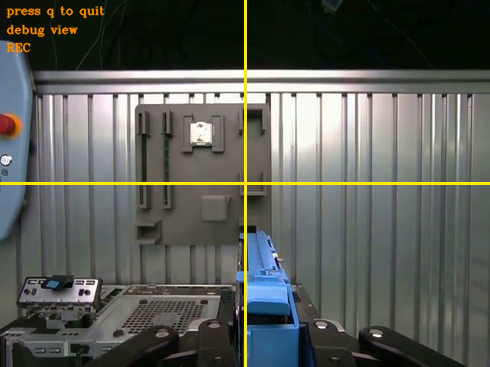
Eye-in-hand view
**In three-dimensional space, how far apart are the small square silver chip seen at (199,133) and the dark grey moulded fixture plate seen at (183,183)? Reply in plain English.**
Straight-line distance, the small square silver chip seen at (199,133) to the dark grey moulded fixture plate seen at (183,183): 3.2 inches.

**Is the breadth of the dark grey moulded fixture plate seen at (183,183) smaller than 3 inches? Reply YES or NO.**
NO

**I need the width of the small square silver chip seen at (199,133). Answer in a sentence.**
For the small square silver chip seen at (199,133), the width is 1.3 inches.

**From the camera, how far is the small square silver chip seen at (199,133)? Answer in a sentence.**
From the lens, the small square silver chip seen at (199,133) is about 17.8 inches away.

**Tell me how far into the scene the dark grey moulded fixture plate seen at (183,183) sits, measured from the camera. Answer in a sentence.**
The distance between the lens and the dark grey moulded fixture plate seen at (183,183) is 18.4 inches.

